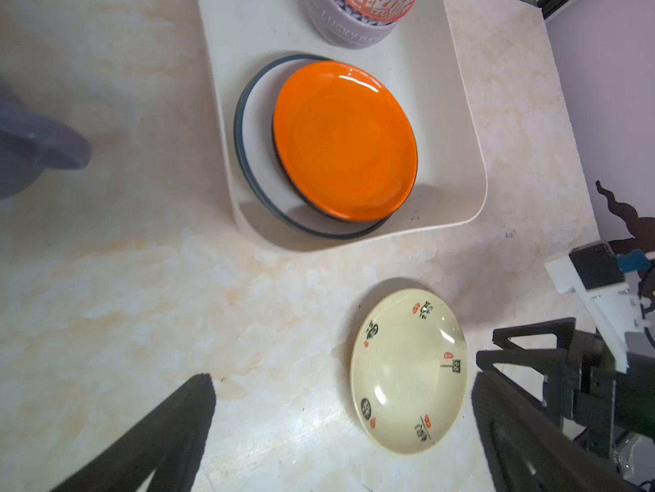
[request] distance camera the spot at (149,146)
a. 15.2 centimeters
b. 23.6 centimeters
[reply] b
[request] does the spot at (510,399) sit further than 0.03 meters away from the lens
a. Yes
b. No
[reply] a
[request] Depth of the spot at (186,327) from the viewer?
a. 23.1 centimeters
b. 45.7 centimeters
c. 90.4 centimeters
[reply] a
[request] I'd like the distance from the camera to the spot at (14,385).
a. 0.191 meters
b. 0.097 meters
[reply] a
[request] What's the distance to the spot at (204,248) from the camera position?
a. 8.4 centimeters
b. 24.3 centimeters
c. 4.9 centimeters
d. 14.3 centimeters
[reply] b
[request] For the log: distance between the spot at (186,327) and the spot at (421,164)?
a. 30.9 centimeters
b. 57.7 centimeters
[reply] a
